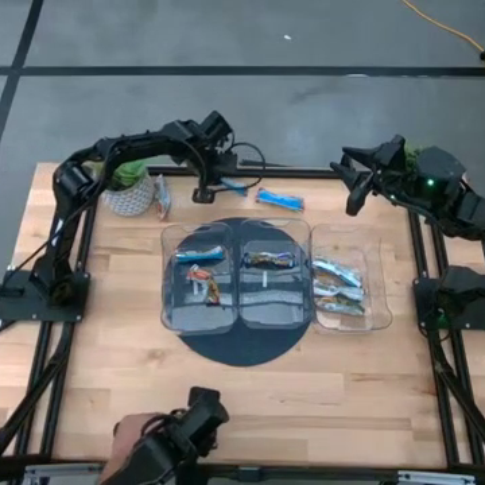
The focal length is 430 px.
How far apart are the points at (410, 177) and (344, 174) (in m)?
0.12
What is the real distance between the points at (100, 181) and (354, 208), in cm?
46.1
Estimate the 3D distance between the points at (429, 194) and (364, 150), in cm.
16.9
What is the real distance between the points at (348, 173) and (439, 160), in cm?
16.9
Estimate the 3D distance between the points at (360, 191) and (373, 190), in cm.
5.6
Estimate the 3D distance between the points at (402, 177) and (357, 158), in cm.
11.1
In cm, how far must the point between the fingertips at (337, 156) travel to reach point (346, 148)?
2.4
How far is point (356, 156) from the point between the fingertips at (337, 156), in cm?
3.8
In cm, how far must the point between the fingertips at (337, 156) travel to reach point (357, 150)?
4.0
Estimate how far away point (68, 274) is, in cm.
92.8
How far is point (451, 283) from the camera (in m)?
0.91
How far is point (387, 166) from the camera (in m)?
0.73
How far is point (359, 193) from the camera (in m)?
0.77
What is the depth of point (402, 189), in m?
0.77
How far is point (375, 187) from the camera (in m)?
0.80
